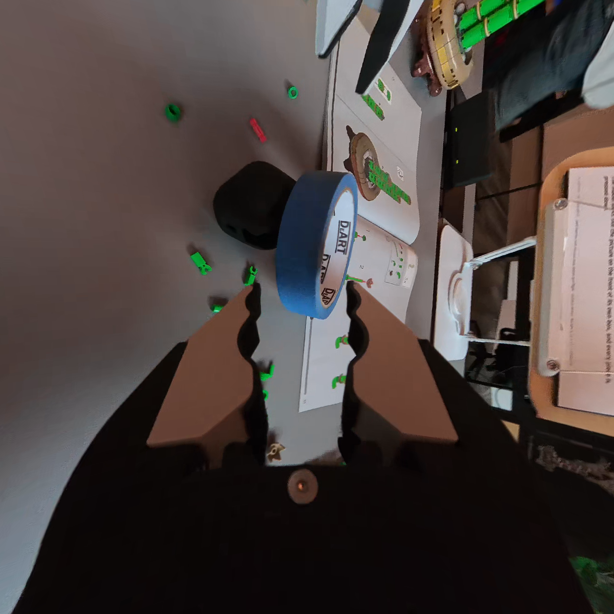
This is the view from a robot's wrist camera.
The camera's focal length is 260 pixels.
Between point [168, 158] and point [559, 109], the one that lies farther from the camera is point [559, 109].
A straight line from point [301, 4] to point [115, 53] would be seventeen centimetres long.
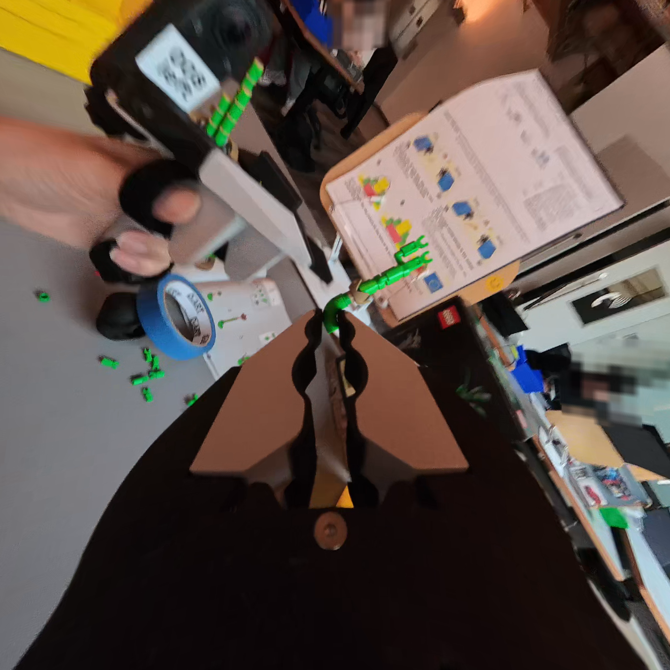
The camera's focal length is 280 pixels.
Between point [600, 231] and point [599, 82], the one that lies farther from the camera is point [599, 82].
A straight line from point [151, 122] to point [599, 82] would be seven hundred four centimetres long.
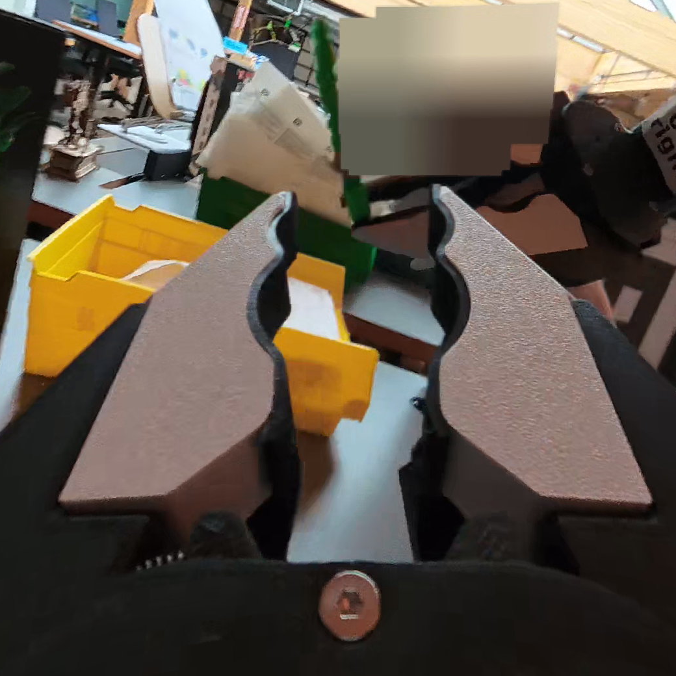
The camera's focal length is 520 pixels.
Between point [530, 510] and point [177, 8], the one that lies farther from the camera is point [177, 8].
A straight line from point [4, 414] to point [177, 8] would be one hundred eighteen centimetres long.
